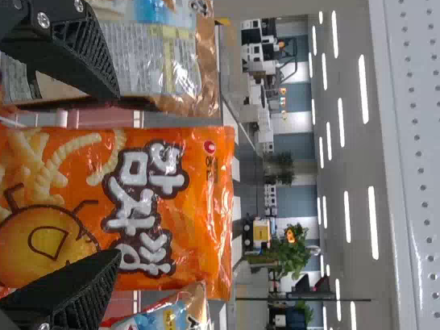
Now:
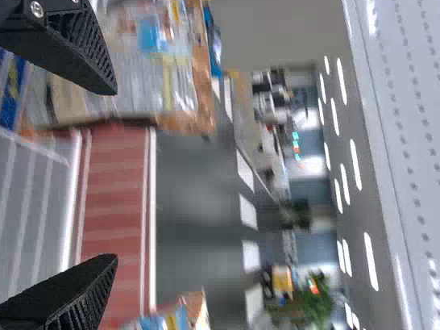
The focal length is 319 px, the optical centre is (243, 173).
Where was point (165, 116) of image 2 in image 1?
[165, 99]
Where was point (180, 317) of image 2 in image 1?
[179, 315]
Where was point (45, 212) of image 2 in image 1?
hidden
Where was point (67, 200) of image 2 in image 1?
hidden
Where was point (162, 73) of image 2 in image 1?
[162, 47]
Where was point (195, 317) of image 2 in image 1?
[195, 314]
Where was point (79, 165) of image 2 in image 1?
hidden
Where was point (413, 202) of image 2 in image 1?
[420, 203]
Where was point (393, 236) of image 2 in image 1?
[398, 236]
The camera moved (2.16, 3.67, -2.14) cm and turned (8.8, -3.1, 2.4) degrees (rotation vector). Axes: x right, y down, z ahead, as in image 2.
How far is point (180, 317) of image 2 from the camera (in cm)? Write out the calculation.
Same point in image 1: (179, 315)
Lens distortion: small
Corrected for the turn = (179, 315) rotated by (-8.8, 3.1, -2.4) degrees = (200, 379)
Disparity in y = 379 − 317 = 62 px
Pixels from centre = 379 − 173 = 206 px
Depth = (focal length × move down − pixels from centre × move ahead) / disparity = (319 × 3.67 − 206 × (-2.14)) / 62 = (1170.73 − (-440.84)) / 62 = 1611.57 / 62 = 26.0 cm
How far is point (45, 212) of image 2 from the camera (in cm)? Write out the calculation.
Same point in image 1: hidden, so can't triangulate
Depth ≈ 34.6 cm
